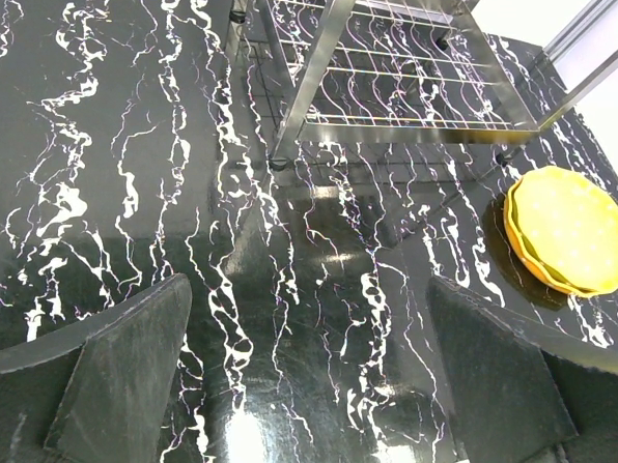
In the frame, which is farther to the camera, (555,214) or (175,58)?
(555,214)

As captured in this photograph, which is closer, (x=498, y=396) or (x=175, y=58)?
(x=498, y=396)

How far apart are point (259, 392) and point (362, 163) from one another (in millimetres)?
311

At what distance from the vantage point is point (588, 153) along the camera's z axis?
725mm

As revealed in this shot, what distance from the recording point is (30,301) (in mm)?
337

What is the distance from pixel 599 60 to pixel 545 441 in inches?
37.76

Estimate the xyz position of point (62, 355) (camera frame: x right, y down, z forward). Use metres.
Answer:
(-0.047, 0.024, 0.077)

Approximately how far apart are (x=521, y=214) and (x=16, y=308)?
577 mm

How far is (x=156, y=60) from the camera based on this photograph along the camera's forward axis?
1.641 ft

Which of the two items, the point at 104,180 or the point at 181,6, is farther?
the point at 181,6

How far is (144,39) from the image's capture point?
1.671 ft

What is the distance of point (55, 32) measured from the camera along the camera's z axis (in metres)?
0.471

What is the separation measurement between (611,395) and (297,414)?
340mm

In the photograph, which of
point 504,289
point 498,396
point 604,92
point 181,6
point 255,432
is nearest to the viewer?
point 498,396

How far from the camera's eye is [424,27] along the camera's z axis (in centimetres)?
73.6

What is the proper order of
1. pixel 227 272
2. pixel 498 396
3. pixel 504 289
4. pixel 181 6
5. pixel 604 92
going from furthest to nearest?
pixel 604 92, pixel 181 6, pixel 504 289, pixel 227 272, pixel 498 396

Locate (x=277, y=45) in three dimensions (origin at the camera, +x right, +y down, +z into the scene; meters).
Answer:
(-0.037, -0.219, 0.476)

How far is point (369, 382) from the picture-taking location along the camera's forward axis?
15.66 inches

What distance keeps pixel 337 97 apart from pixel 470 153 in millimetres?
221

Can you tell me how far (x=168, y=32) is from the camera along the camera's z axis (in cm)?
52.8

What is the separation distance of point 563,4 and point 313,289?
795 millimetres

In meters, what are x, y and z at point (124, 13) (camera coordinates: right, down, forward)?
(-0.235, -0.278, 0.518)

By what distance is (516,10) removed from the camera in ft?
2.554
